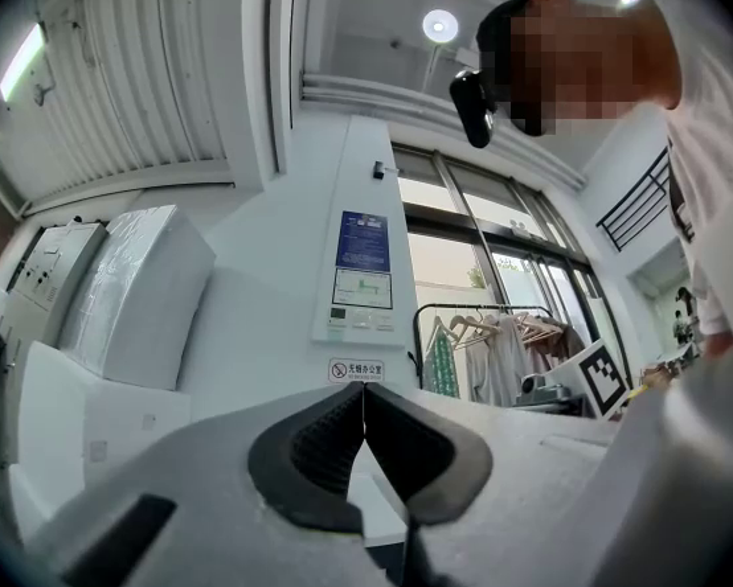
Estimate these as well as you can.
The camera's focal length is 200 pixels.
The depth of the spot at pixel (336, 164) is 159.4 cm.
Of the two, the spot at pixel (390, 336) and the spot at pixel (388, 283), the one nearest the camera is the spot at pixel (390, 336).
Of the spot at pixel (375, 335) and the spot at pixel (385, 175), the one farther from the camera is the spot at pixel (385, 175).
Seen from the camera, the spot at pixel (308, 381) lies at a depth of 79.7 cm.
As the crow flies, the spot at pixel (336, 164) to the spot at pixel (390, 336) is 157.4 cm.
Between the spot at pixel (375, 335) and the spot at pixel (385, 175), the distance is 144.3 cm.
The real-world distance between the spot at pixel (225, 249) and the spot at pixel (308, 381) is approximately 87.8 cm.
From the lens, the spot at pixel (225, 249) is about 99.9 cm away.
